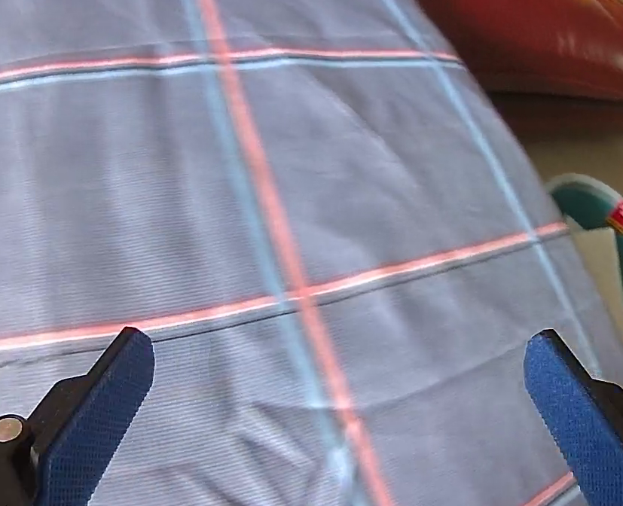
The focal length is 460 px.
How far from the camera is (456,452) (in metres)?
0.20

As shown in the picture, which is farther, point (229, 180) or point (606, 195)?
point (606, 195)

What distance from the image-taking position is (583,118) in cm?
87.2

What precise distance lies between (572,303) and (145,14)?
34.4cm

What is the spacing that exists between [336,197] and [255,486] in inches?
5.96

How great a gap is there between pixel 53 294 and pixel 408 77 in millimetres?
267

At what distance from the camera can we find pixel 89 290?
0.19 metres

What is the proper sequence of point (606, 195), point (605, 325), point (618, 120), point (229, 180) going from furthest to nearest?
point (618, 120) → point (606, 195) → point (605, 325) → point (229, 180)

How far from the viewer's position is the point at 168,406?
0.18 m

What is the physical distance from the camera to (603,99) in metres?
0.82

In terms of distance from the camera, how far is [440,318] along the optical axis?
232 mm

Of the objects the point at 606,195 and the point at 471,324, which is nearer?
the point at 471,324

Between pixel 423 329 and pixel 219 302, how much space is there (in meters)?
0.10

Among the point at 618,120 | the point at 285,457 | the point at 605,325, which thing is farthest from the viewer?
the point at 618,120

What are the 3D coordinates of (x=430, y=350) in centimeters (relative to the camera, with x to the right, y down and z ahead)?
(5.9, 4.9, 22.3)

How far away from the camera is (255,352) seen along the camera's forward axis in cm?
20.1

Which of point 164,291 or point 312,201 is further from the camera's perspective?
point 312,201

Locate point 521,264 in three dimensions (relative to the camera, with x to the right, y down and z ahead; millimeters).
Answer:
(129, 9, 264)

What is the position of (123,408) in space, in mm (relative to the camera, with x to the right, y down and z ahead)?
(-42, 35, 94)

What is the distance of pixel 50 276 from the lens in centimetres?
18.7

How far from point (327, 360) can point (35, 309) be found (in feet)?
0.44

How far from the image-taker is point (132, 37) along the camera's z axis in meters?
0.26

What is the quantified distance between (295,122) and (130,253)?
0.12 metres
